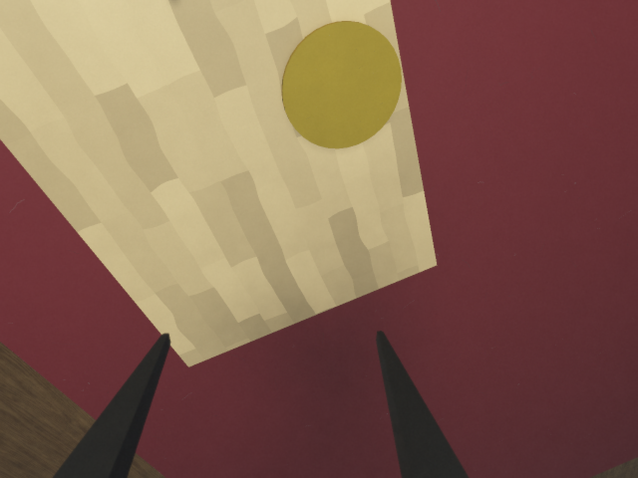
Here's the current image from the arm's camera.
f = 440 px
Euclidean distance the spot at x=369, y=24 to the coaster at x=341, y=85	0.05 m.
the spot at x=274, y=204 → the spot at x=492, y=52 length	0.22 m.
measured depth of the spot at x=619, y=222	0.51 m.
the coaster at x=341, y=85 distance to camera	0.33 m.
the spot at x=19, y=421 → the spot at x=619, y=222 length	1.60 m.
